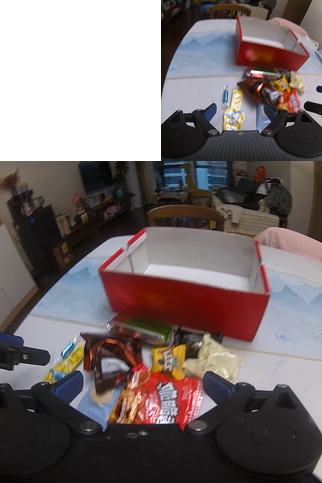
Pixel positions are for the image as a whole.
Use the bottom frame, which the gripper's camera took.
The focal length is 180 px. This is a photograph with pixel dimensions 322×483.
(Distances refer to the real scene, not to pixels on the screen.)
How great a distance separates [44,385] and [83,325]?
29.9 cm

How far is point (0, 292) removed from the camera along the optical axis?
137.0 cm

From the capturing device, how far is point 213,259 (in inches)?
16.78

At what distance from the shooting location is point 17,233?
5.285 ft

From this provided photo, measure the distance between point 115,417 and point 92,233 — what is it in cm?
345.0

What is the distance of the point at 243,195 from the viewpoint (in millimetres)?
1882

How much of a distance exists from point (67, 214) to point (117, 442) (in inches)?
132.28

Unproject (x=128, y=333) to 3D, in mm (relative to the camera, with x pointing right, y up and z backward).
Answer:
(-54, -20, -304)

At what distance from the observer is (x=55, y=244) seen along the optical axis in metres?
2.019

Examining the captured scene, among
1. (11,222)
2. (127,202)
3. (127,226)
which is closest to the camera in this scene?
(11,222)

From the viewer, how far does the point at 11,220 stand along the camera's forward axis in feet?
4.845

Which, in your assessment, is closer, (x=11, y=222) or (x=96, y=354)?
(x=96, y=354)

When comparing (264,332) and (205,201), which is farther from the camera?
(205,201)

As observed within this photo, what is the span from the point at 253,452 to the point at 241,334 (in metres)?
0.276

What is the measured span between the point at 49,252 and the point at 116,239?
189.2 cm

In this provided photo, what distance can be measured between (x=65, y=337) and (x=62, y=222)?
2578 mm

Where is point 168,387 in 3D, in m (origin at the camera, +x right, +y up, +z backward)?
(0.010, -0.083, -0.226)

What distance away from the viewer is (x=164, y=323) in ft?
1.050

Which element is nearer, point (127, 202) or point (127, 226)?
point (127, 226)

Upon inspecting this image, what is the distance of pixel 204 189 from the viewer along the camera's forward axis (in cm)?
367.7

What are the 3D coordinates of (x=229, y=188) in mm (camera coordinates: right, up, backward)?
(1077, 1995, -2075)

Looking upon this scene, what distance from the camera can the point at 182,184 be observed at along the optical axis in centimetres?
336.7

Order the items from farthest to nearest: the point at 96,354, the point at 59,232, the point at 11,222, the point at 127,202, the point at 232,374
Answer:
the point at 127,202
the point at 59,232
the point at 11,222
the point at 96,354
the point at 232,374
